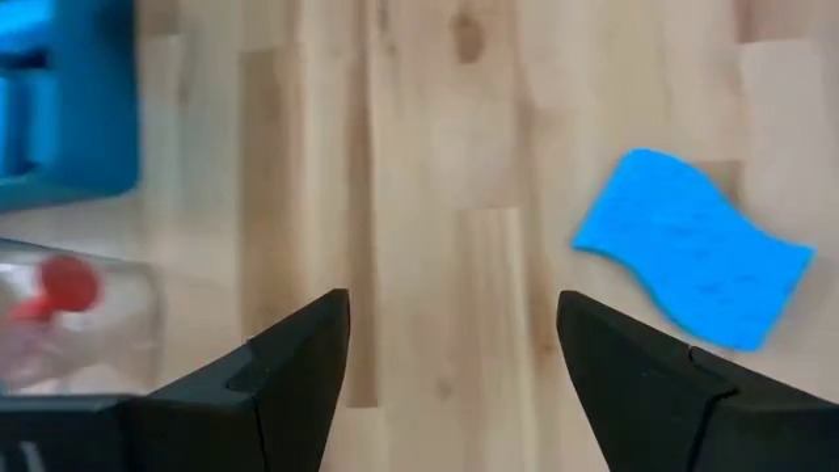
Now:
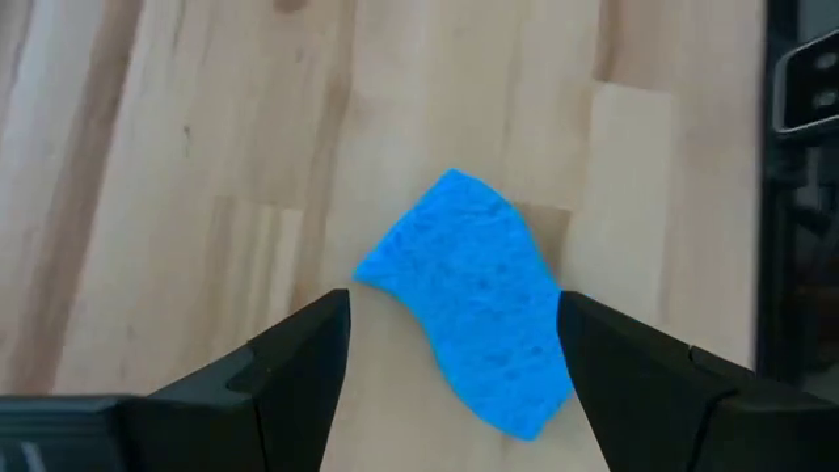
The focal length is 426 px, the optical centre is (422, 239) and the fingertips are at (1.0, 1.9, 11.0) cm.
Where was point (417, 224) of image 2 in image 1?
[614, 197]
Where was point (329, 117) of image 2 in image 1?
[520, 130]
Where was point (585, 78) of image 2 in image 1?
[728, 44]
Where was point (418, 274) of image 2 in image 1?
[625, 234]
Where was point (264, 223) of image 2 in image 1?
[492, 222]
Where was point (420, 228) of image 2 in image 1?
[617, 200]
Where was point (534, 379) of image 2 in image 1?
[746, 301]
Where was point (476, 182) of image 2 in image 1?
[656, 154]
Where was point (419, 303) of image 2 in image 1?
[631, 255]
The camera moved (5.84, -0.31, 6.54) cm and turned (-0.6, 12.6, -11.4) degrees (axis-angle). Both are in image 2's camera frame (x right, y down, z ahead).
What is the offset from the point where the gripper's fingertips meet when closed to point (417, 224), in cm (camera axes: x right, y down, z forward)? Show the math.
In image 1: (614, 197)
Lens distortion: small
Corrected for the turn = (614, 197) rotated by (0.6, -12.6, 11.4) degrees = (515, 223)
Disparity in x = 515 − 417 = 98 px
Pixels from centre = 515 − 422 = 93 px
Depth = (focal length × move right − pixels from centre × move ahead) ÷ disparity = (426 × 5.84 − 93 × 6.54) ÷ 98 = (2487.84 − 608.22) ÷ 98 = 1879.62 ÷ 98 = 19.2 cm
Right of the camera = (x − centre x) × depth ÷ focal length = (417 − 422) × 19.2 ÷ 426 = -0.2 cm
Down from the camera = (y − centre y) × depth ÷ focal length = (224 − 239) × 19.2 ÷ 426 = -0.7 cm
Offset = (right, down, depth) − fingertips = (-0.2, -0.7, 19.2) − (1.0, 1.9, 11.0) = (-1.2, -2.6, 8.2) cm
Between the fingers? no
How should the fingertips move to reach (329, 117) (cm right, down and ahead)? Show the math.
In image 1: (520, 130)
Lens distortion: small
Corrected for the turn = (520, 130) rotated by (0.6, -12.6, 11.4) degrees = (445, 140)
Disparity in x = 445 − 329 = 116 px
Pixels from centre = 445 − 422 = 23 px
Depth = (focal length × move right − pixels from centre × move ahead) ÷ disparity = (426 × 5.84 − 23 × 6.54) ÷ 116 = (2487.84 − 150.42) ÷ 116 = 2337.42 ÷ 116 = 20.2 cm
Right of the camera = (x − centre x) × depth ÷ focal length = (329 − 422) × 20.2 ÷ 426 = -4.4 cm
Down from the camera = (y − centre y) × depth ÷ focal length = (117 − 239) × 20.2 ÷ 426 = -5.8 cm
Offset = (right, down, depth) − fingertips = (-4.4, -5.8, 20.2) − (1.0, 1.9, 11.0) = (-5.4, -7.7, 9.2) cm
Between the fingers? no
